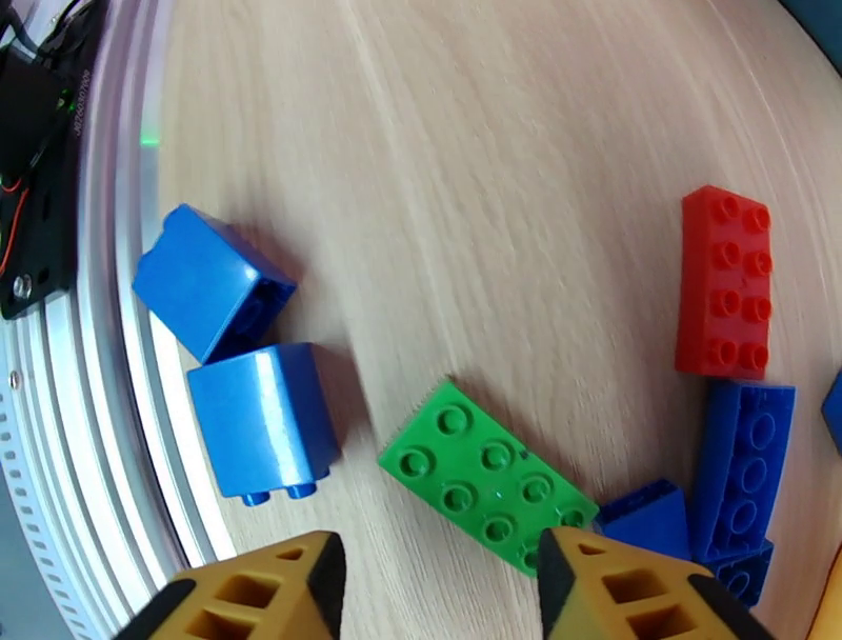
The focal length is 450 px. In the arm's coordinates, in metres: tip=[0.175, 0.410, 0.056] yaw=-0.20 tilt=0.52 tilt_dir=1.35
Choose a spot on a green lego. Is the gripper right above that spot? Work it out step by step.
Green lego: pixel (460, 461)
Spot straight below the gripper: (441, 507)
Gap right in the image: about 0.005 m
Gap up in the image: about 0.013 m
Image right, in the arm's axes = (cos(yaw), sin(yaw)) = (cos(-0.20), sin(-0.20)) = (0.980, -0.199)
Image up, in the arm's axes = (-sin(yaw), cos(yaw)) = (0.199, 0.980)
Move = gap right * image right + gap up * image up = 0.005 * (0.980, -0.199) + 0.013 * (0.199, 0.980) = (0.007, 0.012) m
New position = tip + move = (0.175, 0.410) + (0.007, 0.012) = (0.182, 0.422) m
Length of the move = sqrt(0.007^2 + 0.012^2) = 0.014 m
Lined up (within 0.02 m)? 0.014 < 0.02, so yes
